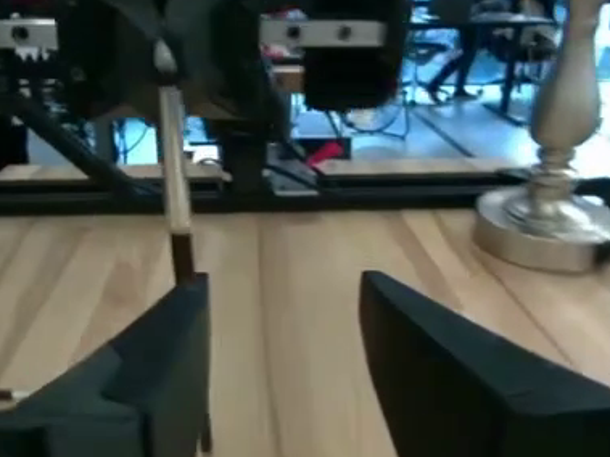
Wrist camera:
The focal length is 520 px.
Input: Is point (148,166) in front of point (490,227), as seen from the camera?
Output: No.
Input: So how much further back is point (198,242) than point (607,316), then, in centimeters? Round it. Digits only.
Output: 9
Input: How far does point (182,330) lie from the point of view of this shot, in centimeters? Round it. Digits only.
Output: 8
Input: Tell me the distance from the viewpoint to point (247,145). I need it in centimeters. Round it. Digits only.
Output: 58
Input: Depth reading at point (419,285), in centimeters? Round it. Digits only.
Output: 48
